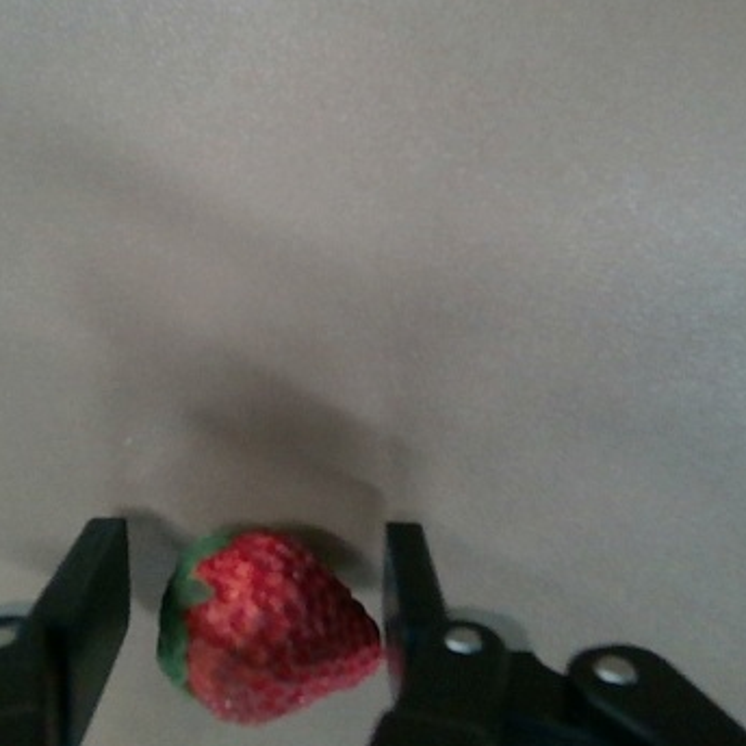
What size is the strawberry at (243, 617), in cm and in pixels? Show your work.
Real size ≈ 3.4 cm
Opposite edges: (183, 557), (322, 696)
Size in pixels = √((322 − 183)² + (696 − 557)²) = 197 px
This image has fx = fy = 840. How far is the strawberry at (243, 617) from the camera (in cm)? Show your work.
Distance from the camera = focal length × real size / size in pixels = 840 × 3.4 / 197 = 14.5 cm
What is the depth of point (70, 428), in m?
0.156
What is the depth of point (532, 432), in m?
0.157
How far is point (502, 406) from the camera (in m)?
0.156
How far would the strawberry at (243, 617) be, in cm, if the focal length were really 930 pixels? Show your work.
Distance from the camera = focal length × real size / size in pixels = 930 × 3.4 / 197 = 16.1 cm
